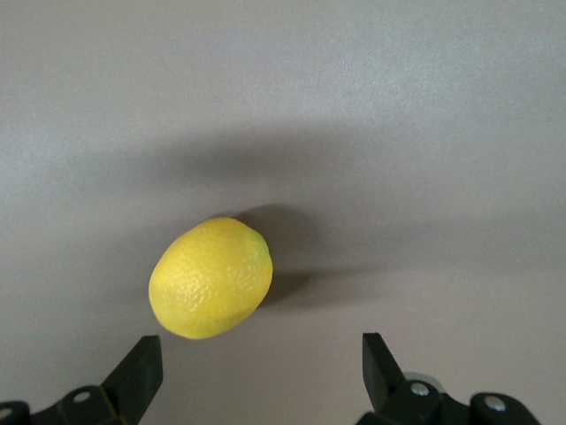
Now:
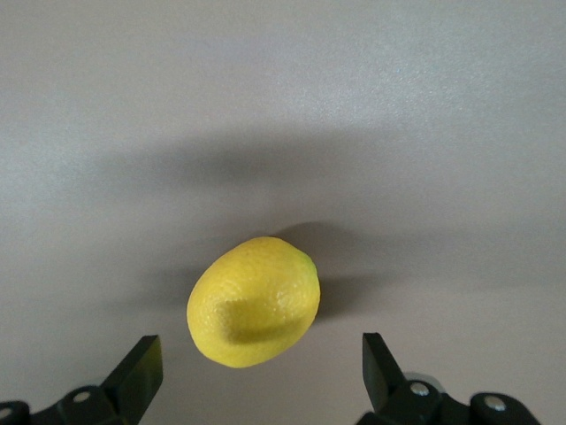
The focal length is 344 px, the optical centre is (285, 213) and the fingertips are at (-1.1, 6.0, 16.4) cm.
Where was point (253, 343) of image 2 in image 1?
[206, 314]
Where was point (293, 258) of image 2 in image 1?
[245, 235]
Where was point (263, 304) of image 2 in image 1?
[214, 277]
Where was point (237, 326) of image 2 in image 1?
[191, 298]
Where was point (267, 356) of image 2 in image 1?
[222, 327]
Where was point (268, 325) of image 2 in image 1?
[219, 296]
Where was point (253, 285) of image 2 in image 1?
[205, 260]
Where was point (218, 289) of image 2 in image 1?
[174, 264]
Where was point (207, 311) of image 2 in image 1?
[164, 285]
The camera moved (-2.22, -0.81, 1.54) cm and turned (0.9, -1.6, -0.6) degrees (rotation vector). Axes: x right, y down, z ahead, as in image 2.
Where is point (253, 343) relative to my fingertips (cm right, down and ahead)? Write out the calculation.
Match in image 1: (206, 314)
Lens distortion: small
With the camera's turn undone = (206, 314) rotated by (-0.9, 1.6, 0.6) degrees = (215, 318)
Disparity in x = 215 - 253 = -38 px
Pixels from centre = 215 - 285 = -70 px
Depth = (focal length * move right - pixels from centre * move ahead) / disparity = (344 * (-2.22) - (-70) * 1.54) / (-38) = (-763.68 - (-107.8)) / (-38) = -655.88 / (-38) = 17.3 cm
Right of the camera = (x - centre x) * depth / focal length = (253 - 285) * 17.3 / 344 = -1.6 cm
Down from the camera = (y - centre y) * depth / focal length = (343 - 213) * 17.3 / 344 = 6.5 cm
From the fingertips = (right, down, depth) - fingertips = (-1.6, 6.5, 17.3) - (-1.1, 6.0, 16.4) = (-0.5, 0.5, 0.9) cm
Would the fingertips close on that exact spot? maybe
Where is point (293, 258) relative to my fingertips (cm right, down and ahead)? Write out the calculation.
Match in image 1: (245, 235)
Lens distortion: small
With the camera's turn undone = (245, 235) rotated by (-0.9, 1.6, 0.6) degrees = (254, 240)
Disparity in x = 254 - 293 = -39 px
Pixels from centre = 254 - 285 = -31 px
Depth = (focal length * move right - pixels from centre * move ahead) / disparity = (344 * (-2.22) - (-31) * 1.54) / (-39) = (-763.68 - (-47.74)) / (-39) = -715.94 / (-39) = 18.4 cm
Right of the camera = (x - centre x) * depth / focal length = (293 - 285) * 18.4 / 344 = 0.4 cm
Down from the camera = (y - centre y) * depth / focal length = (258 - 213) * 18.4 / 344 = 2.4 cm
From the fingertips = (right, down, depth) - fingertips = (0.4, 2.4, 18.4) - (-1.1, 6.0, 16.4) = (1.5, -3.6, 2.0) cm
Would the fingertips close on that exact spot? no
